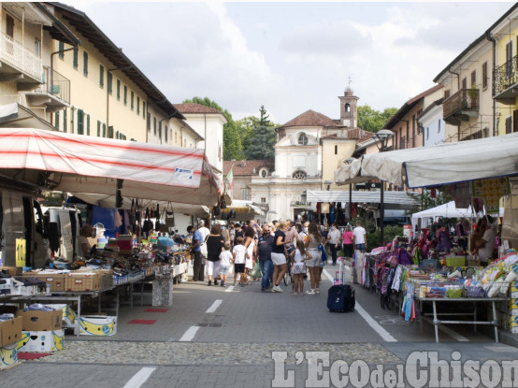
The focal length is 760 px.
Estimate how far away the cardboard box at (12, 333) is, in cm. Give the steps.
Endpoints: (11, 318), (11, 344)
Actual span ≈ 29.1 cm
Span in the image = 344 − 318 = 26 px
Distance = focal length × actual span ÷ span in the image = 760 × 29.1 ÷ 26 = 850.6 cm
